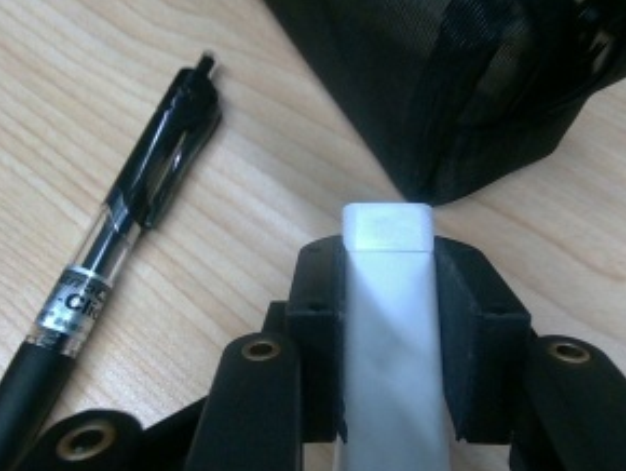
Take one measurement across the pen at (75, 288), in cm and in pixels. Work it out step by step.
True size ~ 1.1 cm
Opposite edges: (60, 279), (103, 304)
Size in pixels = sqrt((103 - 60)**2 + (304 - 279)**2) = 50 px
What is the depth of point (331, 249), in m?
0.097
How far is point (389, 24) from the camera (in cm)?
9.4
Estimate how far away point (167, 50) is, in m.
0.153
